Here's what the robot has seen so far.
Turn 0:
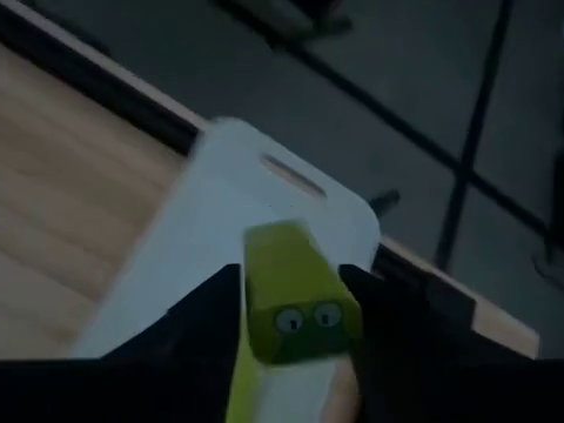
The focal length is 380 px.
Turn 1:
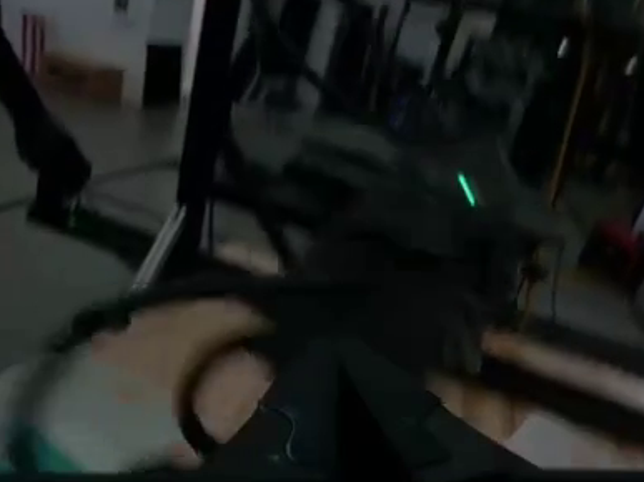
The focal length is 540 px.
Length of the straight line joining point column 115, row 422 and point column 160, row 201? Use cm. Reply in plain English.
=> The distance from point column 115, row 422 to point column 160, row 201 is 314 cm.
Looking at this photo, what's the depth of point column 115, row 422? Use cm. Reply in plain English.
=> From the viewpoint of this photo, point column 115, row 422 is 45 cm away.
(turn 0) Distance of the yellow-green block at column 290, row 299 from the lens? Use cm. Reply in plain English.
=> The yellow-green block at column 290, row 299 is at a depth of 8 cm.
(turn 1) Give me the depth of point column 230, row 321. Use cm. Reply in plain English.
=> Relative to the camera, point column 230, row 321 sits at a depth of 72 cm.
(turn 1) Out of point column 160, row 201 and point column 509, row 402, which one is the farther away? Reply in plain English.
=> When point column 160, row 201 and point column 509, row 402 are compared by camera distance, the farther is point column 160, row 201.
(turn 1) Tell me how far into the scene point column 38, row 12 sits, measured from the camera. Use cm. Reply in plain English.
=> In camera coordinates, point column 38, row 12 has a depth of 524 cm.
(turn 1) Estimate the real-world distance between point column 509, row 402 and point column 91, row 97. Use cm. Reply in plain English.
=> distance from point column 509, row 402 to point column 91, row 97 is roughly 579 cm
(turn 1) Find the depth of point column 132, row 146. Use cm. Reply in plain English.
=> Point column 132, row 146 lies at roughly 438 cm from the camera.
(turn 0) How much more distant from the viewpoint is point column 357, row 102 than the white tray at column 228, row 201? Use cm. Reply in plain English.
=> Along the depth axis, point column 357, row 102 lies beyond the white tray at column 228, row 201 by 133 cm.
